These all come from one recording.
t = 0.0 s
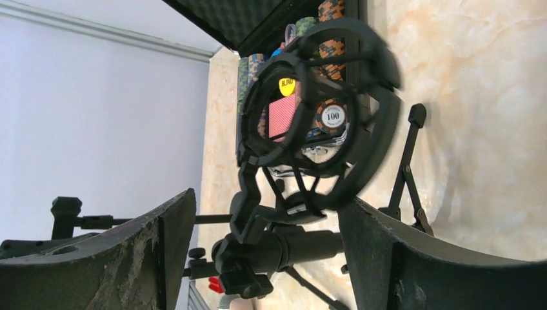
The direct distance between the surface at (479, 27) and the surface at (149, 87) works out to 81.3 centimetres.
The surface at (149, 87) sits 82.4 centimetres from the camera.
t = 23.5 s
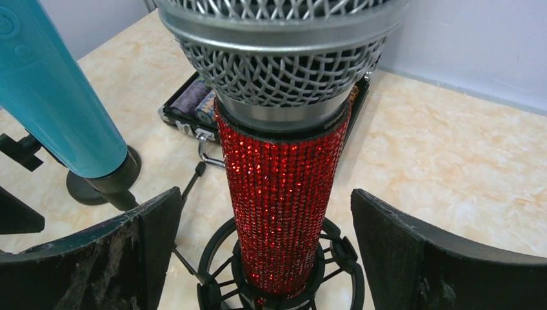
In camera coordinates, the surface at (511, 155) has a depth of 39.5 centimetres.
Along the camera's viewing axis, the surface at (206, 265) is 16.7 centimetres out.
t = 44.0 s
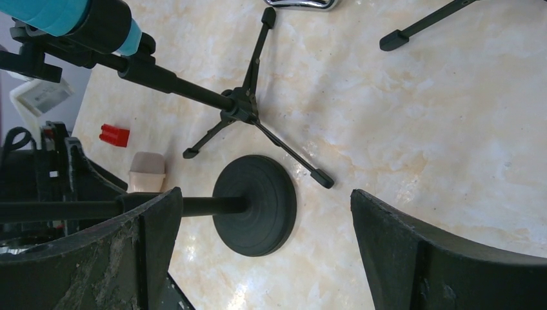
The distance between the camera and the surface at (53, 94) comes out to 27.0 centimetres.
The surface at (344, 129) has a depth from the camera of 26.1 centimetres.
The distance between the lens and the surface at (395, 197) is 22.9 centimetres.
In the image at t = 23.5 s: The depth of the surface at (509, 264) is 5.2 centimetres.
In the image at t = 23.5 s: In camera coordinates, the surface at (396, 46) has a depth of 51.3 centimetres.
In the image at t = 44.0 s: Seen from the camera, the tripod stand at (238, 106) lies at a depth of 28.2 centimetres.
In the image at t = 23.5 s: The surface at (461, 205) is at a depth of 35.8 centimetres.
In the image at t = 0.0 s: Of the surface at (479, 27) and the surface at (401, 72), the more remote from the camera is the surface at (401, 72).
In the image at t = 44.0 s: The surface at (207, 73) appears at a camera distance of 38.5 centimetres.
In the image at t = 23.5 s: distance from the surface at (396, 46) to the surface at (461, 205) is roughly 30.8 centimetres
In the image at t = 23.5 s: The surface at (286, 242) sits 10.7 centimetres from the camera.
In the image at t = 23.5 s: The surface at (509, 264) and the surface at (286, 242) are 6.9 centimetres apart.
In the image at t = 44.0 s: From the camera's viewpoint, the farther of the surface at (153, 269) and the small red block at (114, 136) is the small red block at (114, 136).
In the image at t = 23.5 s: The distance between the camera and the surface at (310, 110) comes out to 6.3 centimetres.
